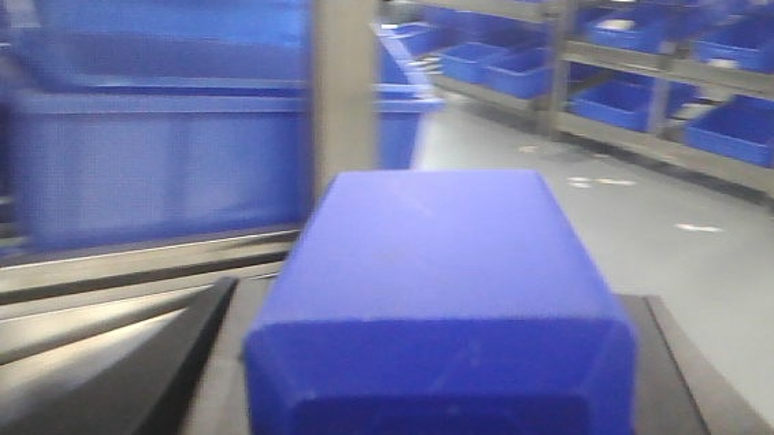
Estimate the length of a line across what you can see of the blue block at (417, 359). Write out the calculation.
Physical size ≈ 4.2 cm
Endpoints: (245, 359), (633, 359)
Apparent size = 633 − 245 = 388 px
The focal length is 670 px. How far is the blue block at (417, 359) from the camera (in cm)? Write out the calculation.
Depth = focal length × physical size ÷ apparent size = 670 × 4.2 ÷ 388 = 7.3 cm
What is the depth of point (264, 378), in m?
0.073
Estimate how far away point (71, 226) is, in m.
0.652
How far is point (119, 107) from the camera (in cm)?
63.4
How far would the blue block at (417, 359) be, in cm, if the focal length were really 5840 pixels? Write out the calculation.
Depth = focal length × physical size ÷ apparent size = 5840 × 4.2 ÷ 388 = 63.2 cm
